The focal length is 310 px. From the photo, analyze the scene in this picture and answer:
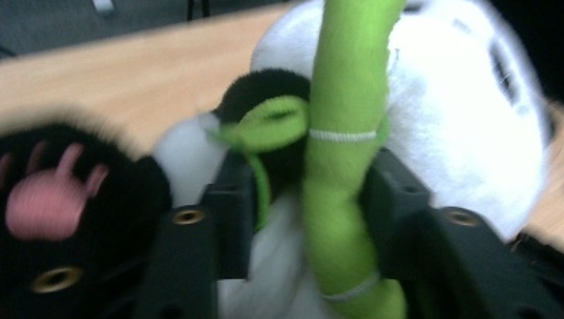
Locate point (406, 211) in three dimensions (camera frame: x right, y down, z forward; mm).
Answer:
(29, 12, 72)

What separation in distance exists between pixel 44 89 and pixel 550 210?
55.7 centimetres

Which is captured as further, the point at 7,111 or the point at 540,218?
the point at 540,218

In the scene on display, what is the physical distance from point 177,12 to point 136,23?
0.19m

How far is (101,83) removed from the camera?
332 millimetres

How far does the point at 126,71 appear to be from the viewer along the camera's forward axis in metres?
0.34

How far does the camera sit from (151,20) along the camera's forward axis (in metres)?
1.30

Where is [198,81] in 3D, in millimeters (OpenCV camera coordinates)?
(-96, -90, 355)

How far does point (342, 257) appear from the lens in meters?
0.08

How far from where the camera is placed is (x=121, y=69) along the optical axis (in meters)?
0.35

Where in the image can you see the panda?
(446,107)

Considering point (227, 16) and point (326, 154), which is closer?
point (326, 154)

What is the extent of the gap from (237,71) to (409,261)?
0.34 m

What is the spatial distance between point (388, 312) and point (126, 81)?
0.35 metres

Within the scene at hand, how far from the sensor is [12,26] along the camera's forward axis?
1.17 meters

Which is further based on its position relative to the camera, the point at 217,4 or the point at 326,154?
the point at 217,4

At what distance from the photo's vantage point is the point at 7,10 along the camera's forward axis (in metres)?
1.21

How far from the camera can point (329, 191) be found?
3.38 inches
